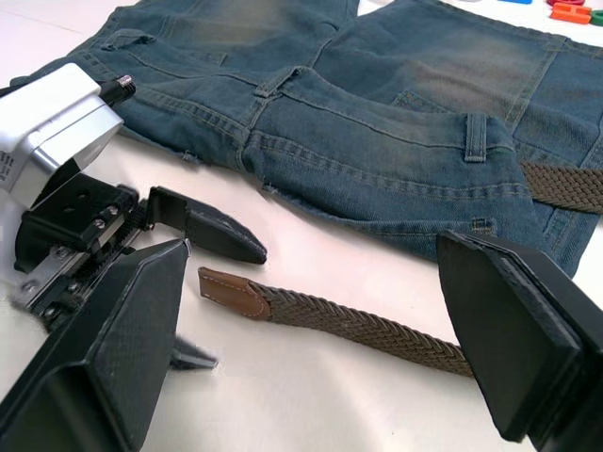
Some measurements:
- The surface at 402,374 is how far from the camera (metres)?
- 0.174m.
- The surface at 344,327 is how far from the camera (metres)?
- 0.182m.
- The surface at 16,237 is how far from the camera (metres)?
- 0.186m.
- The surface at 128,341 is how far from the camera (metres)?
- 0.066m.
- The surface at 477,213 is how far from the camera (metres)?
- 0.225m.
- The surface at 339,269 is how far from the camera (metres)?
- 0.213m.
